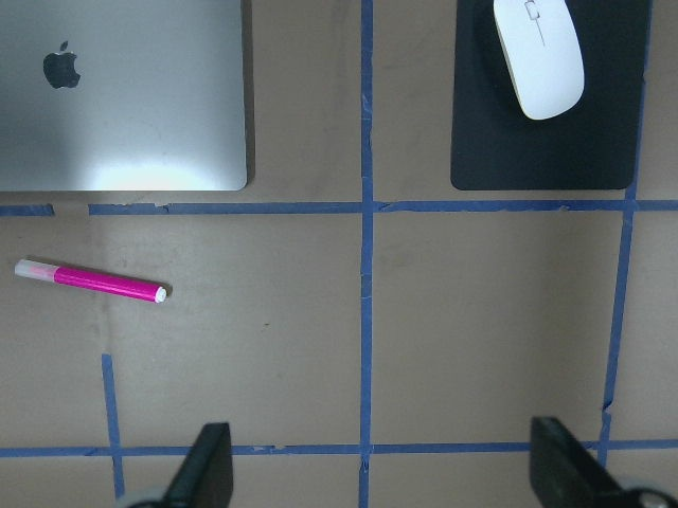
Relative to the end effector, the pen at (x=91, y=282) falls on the left.
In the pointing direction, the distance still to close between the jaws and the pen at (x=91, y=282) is 28.2cm.
